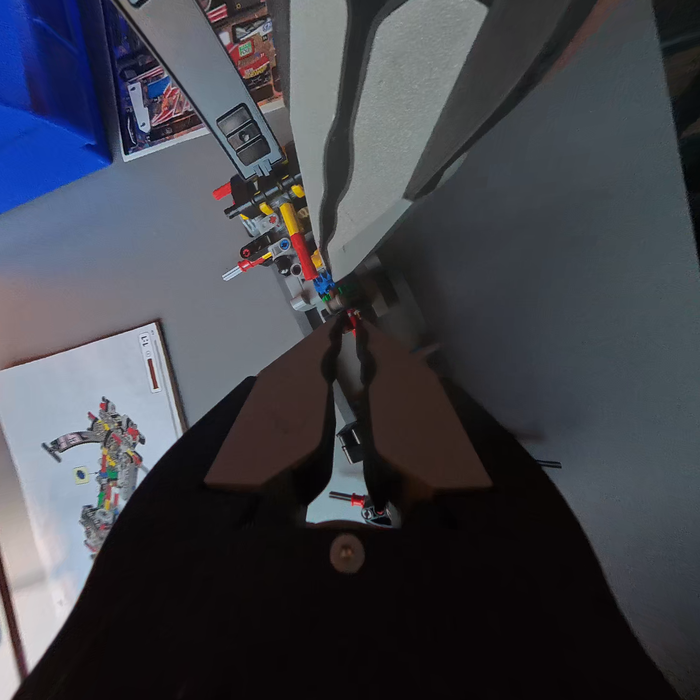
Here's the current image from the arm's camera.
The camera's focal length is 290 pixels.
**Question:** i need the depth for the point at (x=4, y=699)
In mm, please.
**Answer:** around 312 millimetres

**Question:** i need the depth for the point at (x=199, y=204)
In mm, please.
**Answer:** around 211 millimetres

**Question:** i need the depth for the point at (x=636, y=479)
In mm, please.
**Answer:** around 157 millimetres

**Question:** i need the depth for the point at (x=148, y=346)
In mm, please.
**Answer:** around 228 millimetres

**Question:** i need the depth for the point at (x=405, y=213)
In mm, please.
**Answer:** around 101 millimetres

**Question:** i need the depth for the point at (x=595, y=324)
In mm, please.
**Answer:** around 157 millimetres

